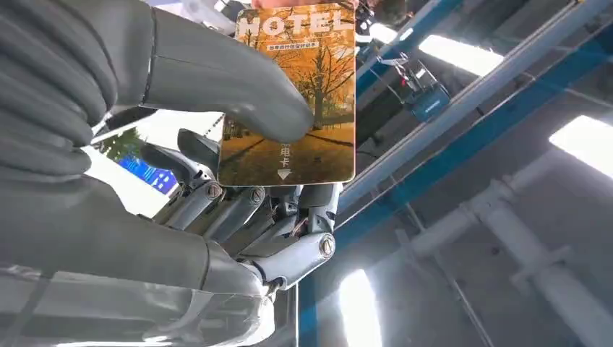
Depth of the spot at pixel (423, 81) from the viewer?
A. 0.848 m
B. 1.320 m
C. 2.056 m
C
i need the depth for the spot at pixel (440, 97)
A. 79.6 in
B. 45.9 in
A
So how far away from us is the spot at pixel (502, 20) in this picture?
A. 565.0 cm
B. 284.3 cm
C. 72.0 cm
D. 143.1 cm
B
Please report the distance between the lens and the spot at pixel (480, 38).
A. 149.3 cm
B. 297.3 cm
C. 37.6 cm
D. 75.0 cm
B
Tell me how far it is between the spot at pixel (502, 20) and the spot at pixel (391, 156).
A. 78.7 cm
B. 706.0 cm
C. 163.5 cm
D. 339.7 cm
C
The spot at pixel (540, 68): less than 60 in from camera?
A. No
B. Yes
A
